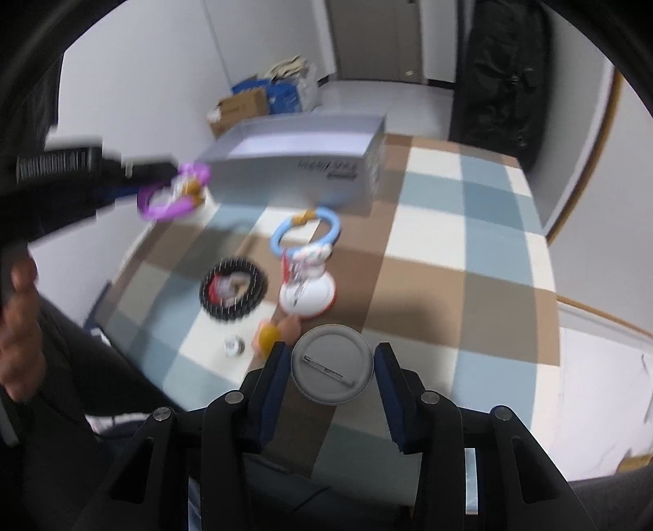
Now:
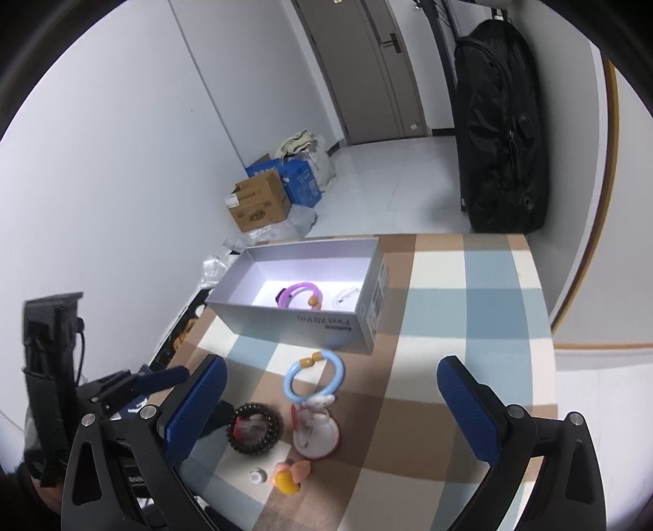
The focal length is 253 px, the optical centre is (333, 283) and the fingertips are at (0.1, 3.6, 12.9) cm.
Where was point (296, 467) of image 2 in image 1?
[283, 325]
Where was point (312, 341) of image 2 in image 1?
[306, 201]
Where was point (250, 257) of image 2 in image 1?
[243, 132]
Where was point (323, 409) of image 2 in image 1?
[318, 260]
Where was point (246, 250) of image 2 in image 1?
[239, 126]
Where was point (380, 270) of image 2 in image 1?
[382, 144]
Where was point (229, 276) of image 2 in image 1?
[221, 145]
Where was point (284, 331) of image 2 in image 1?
[275, 191]
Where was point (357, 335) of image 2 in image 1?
[359, 189]
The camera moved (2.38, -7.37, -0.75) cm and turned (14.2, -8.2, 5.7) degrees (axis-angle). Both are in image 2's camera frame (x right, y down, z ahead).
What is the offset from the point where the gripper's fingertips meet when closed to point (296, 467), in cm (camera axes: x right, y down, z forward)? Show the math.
Match in image 1: (283, 325)
Lens distortion: too large to triangulate
Depth ≈ 14.9 cm
Right of the camera ≈ -2.8 cm
Down from the camera ≈ 13.6 cm
From the fingertips = (right, down, depth) - fingertips = (-2.8, 13.6, 14.9) - (0.1, 3.6, 12.9) = (-2.9, 10.0, 2.0) cm
Between the fingers? no
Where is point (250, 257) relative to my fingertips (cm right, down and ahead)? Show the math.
Match in image 1: (243, 132)
Lens distortion: too large to triangulate
Depth ≈ 32.2 cm
Right of the camera ≈ -11.0 cm
Down from the camera ≈ -3.5 cm
From the fingertips = (right, down, depth) - fingertips = (-11.0, -3.5, 32.2) - (0.1, 3.6, 12.9) = (-11.1, -7.1, 19.3) cm
Between the fingers? no
